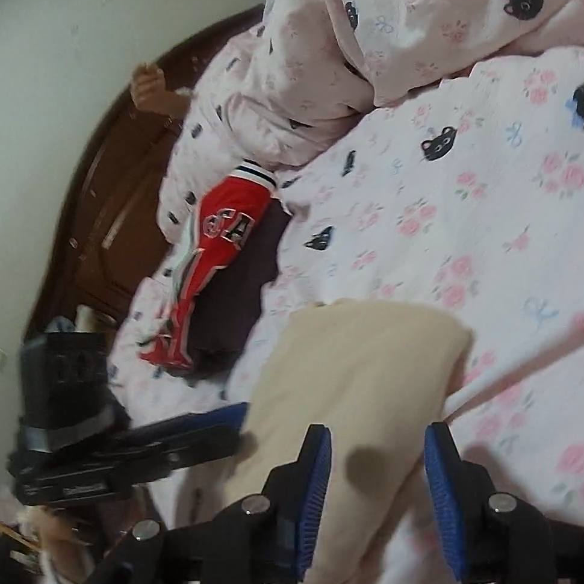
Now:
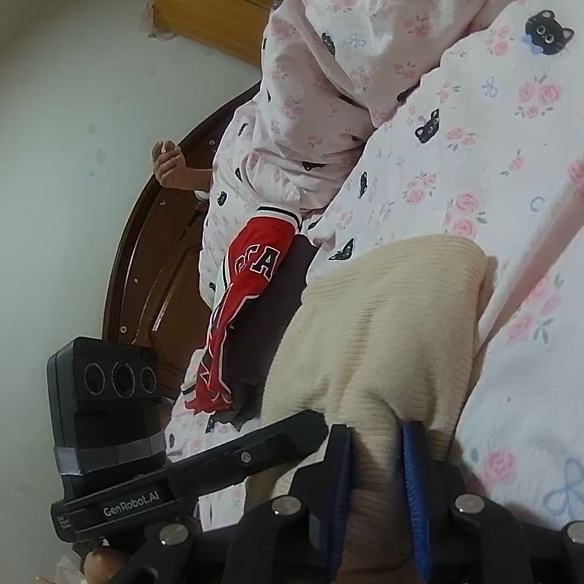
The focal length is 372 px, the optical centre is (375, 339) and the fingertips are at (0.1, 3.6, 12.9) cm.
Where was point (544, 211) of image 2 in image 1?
[534, 323]
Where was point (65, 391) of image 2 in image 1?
[36, 381]
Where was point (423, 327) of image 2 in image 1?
[399, 396]
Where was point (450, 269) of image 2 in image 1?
[433, 345]
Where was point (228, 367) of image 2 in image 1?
[190, 339]
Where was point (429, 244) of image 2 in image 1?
[419, 314]
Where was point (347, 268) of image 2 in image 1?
[334, 311]
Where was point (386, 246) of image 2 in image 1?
[374, 292]
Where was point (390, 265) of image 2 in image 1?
[378, 327]
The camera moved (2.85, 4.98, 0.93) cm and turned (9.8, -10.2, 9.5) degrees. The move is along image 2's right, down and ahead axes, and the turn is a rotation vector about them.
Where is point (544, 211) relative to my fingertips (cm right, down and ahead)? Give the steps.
Match in image 1: (534, 323)
Lens distortion: too large to triangulate
Estimated depth ≈ 11.1 cm
Right of the camera ≈ 5.7 cm
Down from the camera ≈ -4.3 cm
Offset = (right, down, depth) − fingertips = (5.7, -4.3, 11.1) − (0.1, 3.6, 12.9) = (5.6, -7.9, -1.8) cm
Is that point where the fingertips would close? no
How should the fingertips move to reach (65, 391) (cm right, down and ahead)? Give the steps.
Match in image 1: (36, 381)
Lens distortion: too large to triangulate
Estimated depth ≈ 14.1 cm
Right of the camera ≈ -16.0 cm
Down from the camera ≈ 2.7 cm
Offset = (right, down, depth) − fingertips = (-16.0, 2.7, 14.1) − (0.1, 3.6, 12.9) = (-16.1, -0.9, 1.2) cm
Is that point where the fingertips would close? no
